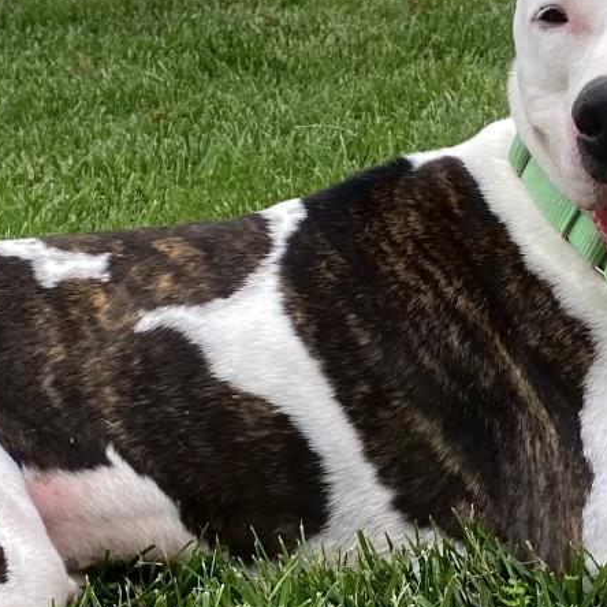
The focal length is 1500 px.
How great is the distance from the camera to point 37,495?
10.4 feet

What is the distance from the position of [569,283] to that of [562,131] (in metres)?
0.35

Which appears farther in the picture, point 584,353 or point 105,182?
point 105,182

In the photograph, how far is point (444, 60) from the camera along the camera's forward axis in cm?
791

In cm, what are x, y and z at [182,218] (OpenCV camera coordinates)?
(-44, -31, 550)

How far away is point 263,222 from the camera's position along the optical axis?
357 centimetres

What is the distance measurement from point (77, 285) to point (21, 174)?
9.48ft

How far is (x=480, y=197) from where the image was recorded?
344 centimetres

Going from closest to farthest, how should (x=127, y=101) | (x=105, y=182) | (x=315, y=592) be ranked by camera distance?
(x=315, y=592) → (x=105, y=182) → (x=127, y=101)

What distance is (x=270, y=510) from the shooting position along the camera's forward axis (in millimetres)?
3265

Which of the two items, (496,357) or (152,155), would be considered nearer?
(496,357)

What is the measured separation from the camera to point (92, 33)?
8924mm

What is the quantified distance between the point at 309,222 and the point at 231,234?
7.3 inches

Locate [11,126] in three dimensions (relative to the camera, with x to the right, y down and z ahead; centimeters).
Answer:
(-136, -82, 700)

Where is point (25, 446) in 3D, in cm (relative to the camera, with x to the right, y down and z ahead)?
(-59, 30, 316)

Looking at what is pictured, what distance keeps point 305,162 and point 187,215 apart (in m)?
0.77

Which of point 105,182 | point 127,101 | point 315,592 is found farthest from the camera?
point 127,101

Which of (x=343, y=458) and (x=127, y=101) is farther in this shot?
(x=127, y=101)

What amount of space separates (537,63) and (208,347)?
923 mm

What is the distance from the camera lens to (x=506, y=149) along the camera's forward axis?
3.51 m

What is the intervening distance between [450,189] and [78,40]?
5.66m

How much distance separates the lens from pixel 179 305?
132 inches

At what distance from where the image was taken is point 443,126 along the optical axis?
656 cm
